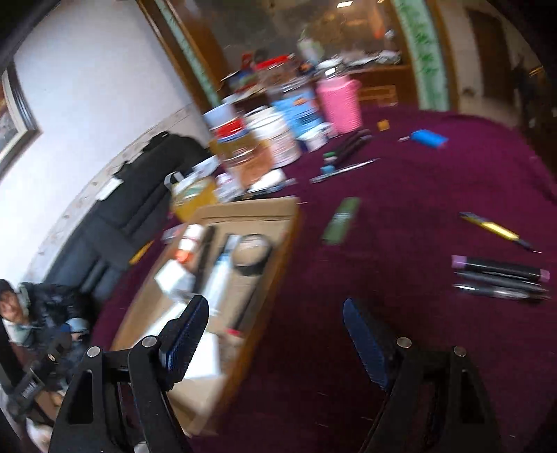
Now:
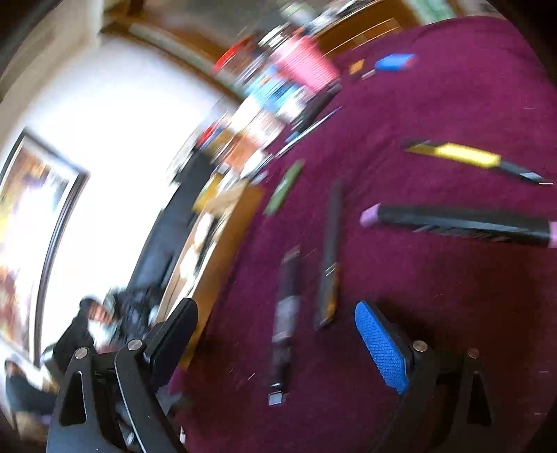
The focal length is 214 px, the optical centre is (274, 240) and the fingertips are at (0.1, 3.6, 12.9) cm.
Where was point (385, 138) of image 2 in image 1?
[438, 203]
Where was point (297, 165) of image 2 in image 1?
[353, 202]
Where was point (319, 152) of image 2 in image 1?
[371, 195]
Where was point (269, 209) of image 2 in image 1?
[330, 240]
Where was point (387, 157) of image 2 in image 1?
[446, 219]
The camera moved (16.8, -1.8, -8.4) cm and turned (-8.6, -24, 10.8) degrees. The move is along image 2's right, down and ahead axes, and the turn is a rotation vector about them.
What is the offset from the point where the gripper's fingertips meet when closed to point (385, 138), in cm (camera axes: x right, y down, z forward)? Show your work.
In image 1: (438, 203)
Lens distortion: too large to triangulate
Estimated depth ≈ 19.2 cm
Right of the camera ≈ 12.0 cm
Down from the camera ≈ -11.1 cm
From the fingertips = (right, down, depth) - fingertips = (12.0, -11.1, 19.2) - (0.1, 3.6, 12.9) = (11.9, -14.7, 6.3) cm
Would the fingertips close on that exact spot? no
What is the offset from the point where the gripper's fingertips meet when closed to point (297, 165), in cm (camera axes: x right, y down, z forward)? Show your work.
In image 1: (353, 202)
Lens distortion: small
Without the rotation = (353, 202) rotated by (8.6, 24, -10.8) degrees = (474, 120)
Shift in x = 474 - 297 = 177 px
Pixels from centre = 474 - 274 = 200 px
Depth = (focal length * move right - pixels from centre * move ahead) / shift = (214 * 16.8 - 200 * (-8.4)) / 177 = (3595.2 - (-1680)) / 177 = 5275.2 / 177 = 29.8 cm
Right of the camera ≈ 3.2 cm
Down from the camera ≈ -10.8 cm
From the fingertips = (right, down, depth) - fingertips = (3.2, -10.8, 29.8) - (0.1, 3.6, 12.9) = (3.1, -14.4, 16.9) cm
Would the fingertips close on that exact spot? no
